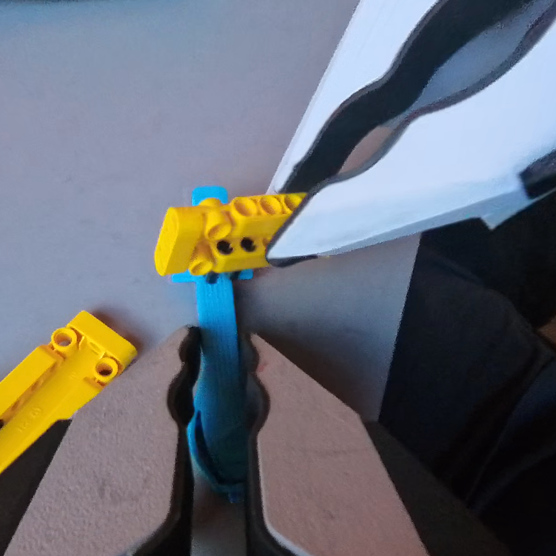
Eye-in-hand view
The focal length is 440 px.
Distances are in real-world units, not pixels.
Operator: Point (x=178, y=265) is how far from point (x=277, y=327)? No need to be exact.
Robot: That's roughly 0.05 metres.
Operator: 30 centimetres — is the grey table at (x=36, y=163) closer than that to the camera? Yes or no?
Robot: Yes.
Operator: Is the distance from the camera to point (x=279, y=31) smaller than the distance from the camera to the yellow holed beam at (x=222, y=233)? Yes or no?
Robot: No.
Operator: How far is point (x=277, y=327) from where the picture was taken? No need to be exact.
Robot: The depth is 0.16 metres.
